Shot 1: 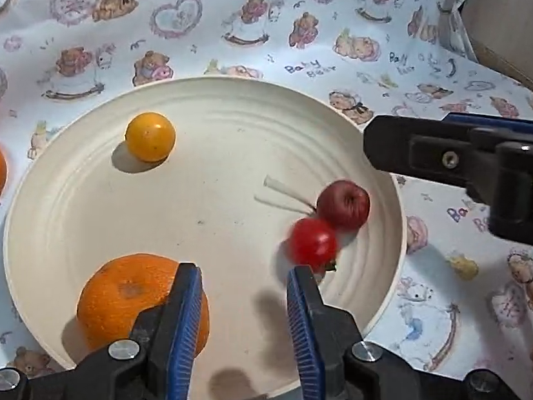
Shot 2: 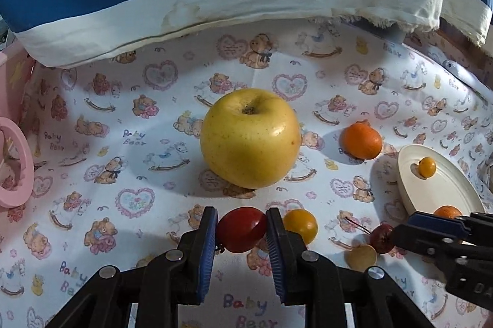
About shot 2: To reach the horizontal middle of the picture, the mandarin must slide left.
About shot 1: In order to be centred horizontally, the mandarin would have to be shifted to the right.
